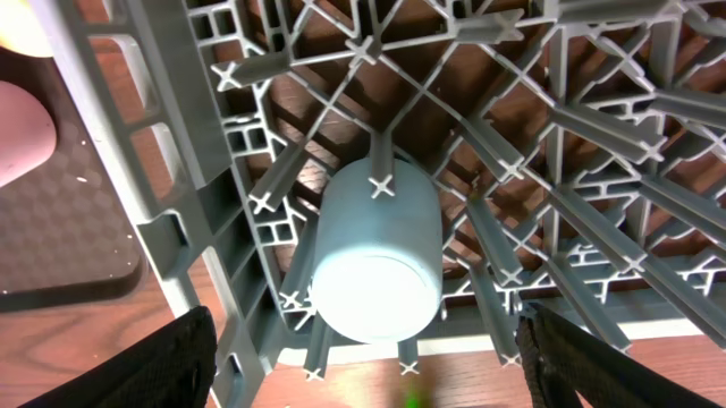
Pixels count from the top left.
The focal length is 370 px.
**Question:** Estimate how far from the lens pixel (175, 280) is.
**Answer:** 17.6 centimetres.

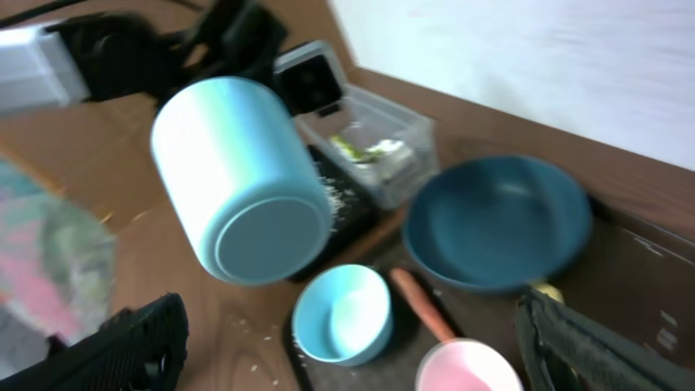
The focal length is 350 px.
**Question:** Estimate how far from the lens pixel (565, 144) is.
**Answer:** 50.4 centimetres.

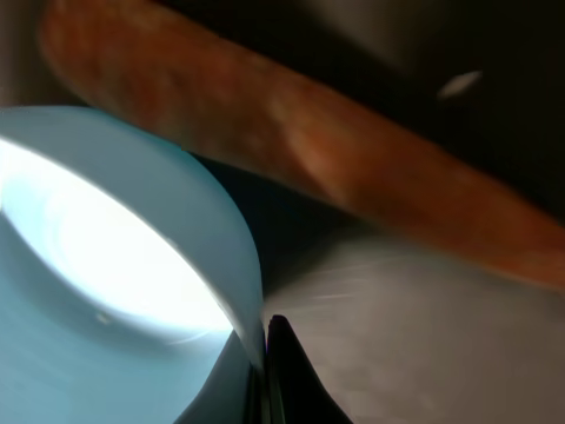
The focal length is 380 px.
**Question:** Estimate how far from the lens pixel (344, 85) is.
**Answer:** 9.0 centimetres.

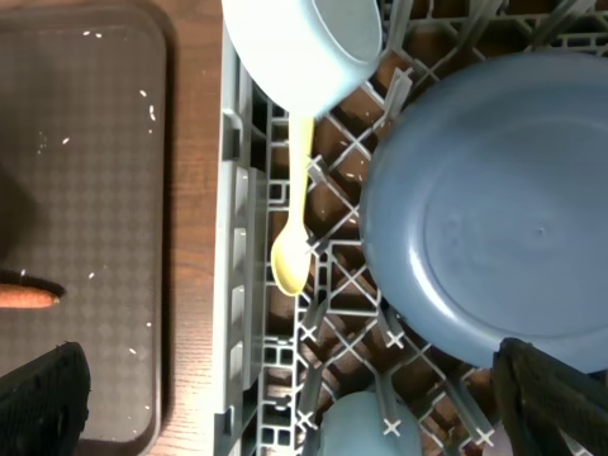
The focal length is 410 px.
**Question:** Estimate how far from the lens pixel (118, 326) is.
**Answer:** 36.5 centimetres.

